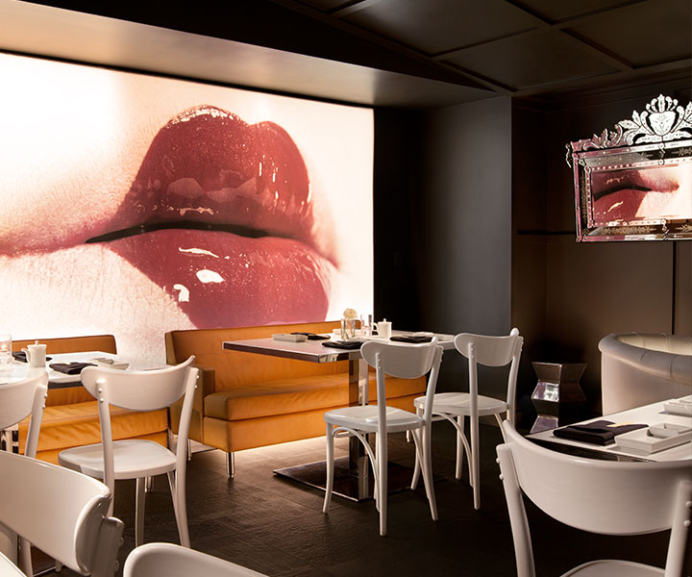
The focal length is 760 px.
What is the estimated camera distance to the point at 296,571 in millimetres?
3174

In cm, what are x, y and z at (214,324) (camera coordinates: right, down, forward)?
(-100, 28, 580)

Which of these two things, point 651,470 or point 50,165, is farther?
point 50,165

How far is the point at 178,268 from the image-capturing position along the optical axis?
18.3ft

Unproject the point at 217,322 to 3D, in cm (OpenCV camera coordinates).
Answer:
(-98, 26, 582)

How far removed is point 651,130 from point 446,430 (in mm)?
2831

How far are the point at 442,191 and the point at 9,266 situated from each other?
3628mm

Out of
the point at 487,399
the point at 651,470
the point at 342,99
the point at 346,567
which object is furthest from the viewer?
the point at 342,99

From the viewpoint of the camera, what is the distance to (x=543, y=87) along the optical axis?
602 cm

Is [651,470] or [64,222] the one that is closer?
[651,470]

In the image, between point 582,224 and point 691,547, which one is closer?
point 691,547

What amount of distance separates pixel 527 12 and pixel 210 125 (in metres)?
2.44

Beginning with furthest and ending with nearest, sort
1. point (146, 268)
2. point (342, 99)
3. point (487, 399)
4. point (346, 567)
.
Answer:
point (342, 99) > point (146, 268) > point (487, 399) > point (346, 567)

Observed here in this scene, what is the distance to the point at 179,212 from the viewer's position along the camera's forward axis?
221 inches

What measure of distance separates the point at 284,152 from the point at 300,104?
46 cm

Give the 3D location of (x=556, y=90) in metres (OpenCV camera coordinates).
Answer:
(1.73, -1.62, 6.24)

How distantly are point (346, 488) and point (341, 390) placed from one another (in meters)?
1.20

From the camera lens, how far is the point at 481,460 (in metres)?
4.99

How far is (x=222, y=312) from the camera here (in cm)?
585

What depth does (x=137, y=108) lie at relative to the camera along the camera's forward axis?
17.6ft

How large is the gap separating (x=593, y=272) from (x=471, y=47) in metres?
2.23

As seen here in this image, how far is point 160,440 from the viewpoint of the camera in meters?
4.81

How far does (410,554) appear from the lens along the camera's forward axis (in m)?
3.37
